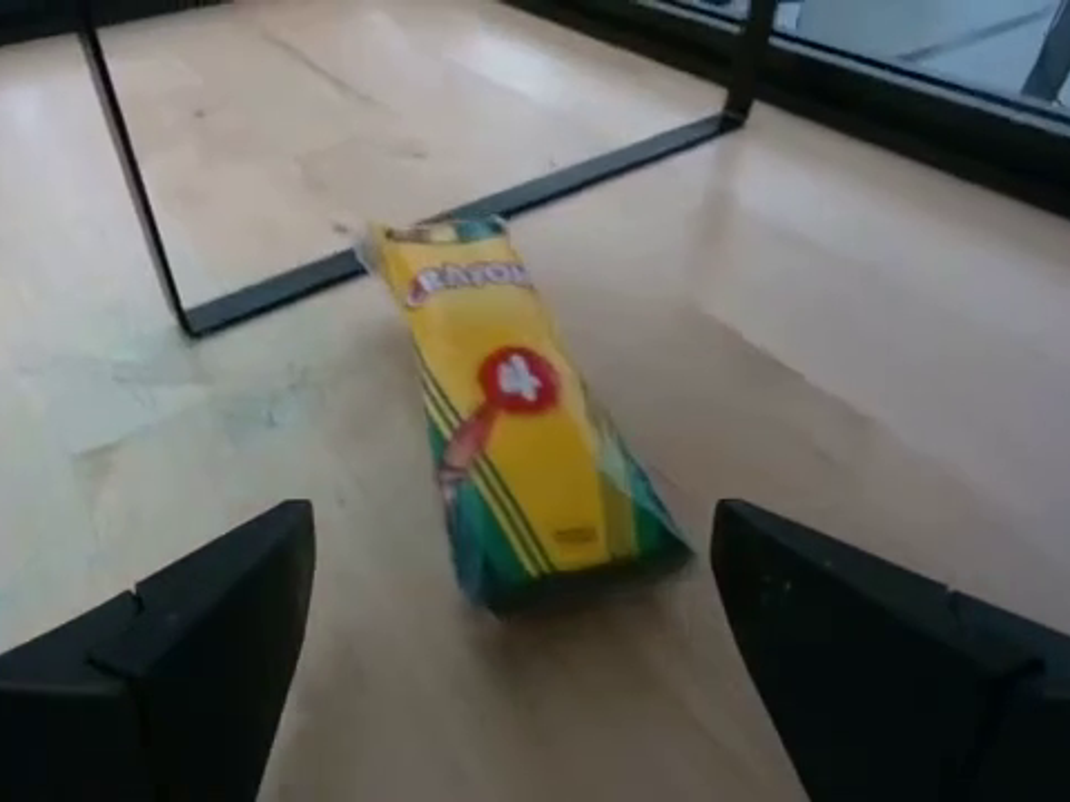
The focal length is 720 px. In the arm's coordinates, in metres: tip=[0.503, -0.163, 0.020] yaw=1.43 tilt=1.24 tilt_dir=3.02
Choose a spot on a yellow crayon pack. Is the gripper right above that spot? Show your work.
Yellow crayon pack: pixel (518, 413)
Where the gripper would land: (512, 526)
Gap right in the picture ≈ 0.002 m
Gap up in the picture ≈ 0.019 m
Picture right, in the arm's axes = (cos(yaw), sin(yaw)) = (cos(1.43), sin(1.43)) = (0.140, 0.990)
Picture up, in the arm's axes = (-sin(yaw), cos(yaw)) = (-0.990, 0.140)
Move = gap right × picture right + gap up × picture up = 0.002 × (0.140, 0.990) + 0.019 × (-0.990, 0.140) = (-0.019, 0.005) m
Target = tip + move = (0.503, -0.163) + (-0.019, 0.005) = (0.484, -0.158) m
Distance to move = √((-0.019)² + 0.005²) = 0.01965 m
Lined up (within 0.02 m)? 0.01965 < 0.02, so yes
